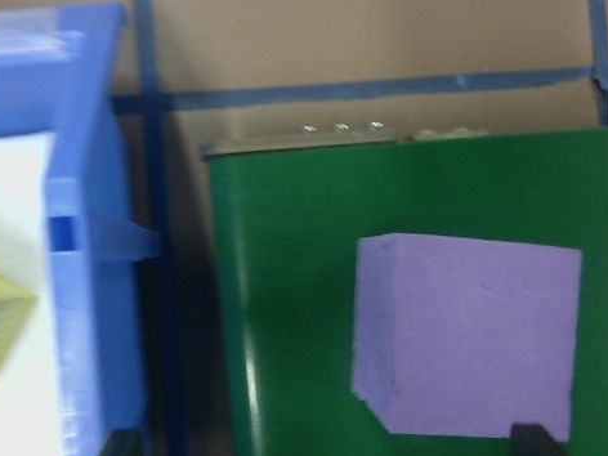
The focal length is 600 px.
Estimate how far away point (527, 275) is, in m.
0.225
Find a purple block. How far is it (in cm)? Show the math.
Position in the image: (468, 335)
Edges: (354, 332), (575, 341)
Apparent size = √((575 − 354)² + (341 − 332)²) = 221 px
Actual size ≈ 8.5 cm
Distance = focal length × actual size / apparent size = 600 × 8.5 / 221 = 23.1 cm
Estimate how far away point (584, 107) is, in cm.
31.7
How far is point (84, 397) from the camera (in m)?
0.170
